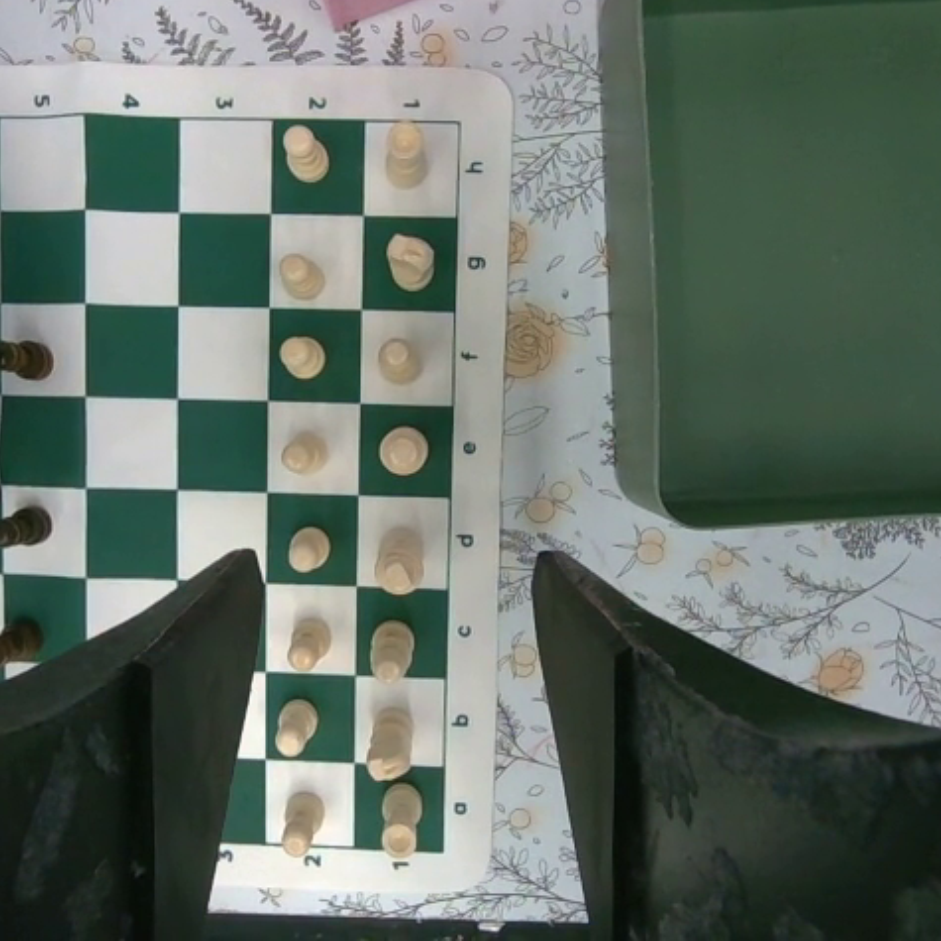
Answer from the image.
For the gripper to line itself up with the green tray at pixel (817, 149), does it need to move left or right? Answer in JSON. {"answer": "right"}
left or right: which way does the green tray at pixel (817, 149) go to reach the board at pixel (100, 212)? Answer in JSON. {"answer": "left"}
